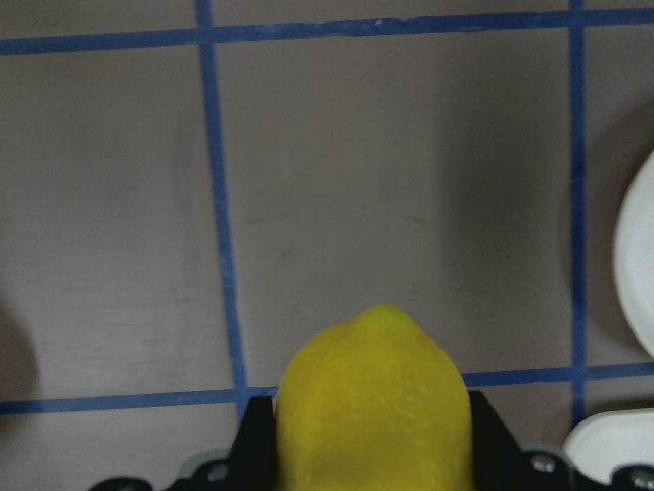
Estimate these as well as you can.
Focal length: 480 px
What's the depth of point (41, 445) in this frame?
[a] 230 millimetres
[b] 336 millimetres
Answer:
[b] 336 millimetres
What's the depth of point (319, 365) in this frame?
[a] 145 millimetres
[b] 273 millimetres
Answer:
[a] 145 millimetres
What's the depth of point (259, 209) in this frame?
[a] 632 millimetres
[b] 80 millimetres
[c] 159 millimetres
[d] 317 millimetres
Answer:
[d] 317 millimetres
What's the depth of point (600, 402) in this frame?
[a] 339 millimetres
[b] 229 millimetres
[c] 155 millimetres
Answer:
[a] 339 millimetres
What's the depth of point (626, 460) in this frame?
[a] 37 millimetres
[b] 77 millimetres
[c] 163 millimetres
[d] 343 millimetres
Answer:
[d] 343 millimetres
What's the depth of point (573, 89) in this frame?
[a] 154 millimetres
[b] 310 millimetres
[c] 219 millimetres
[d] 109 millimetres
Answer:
[b] 310 millimetres
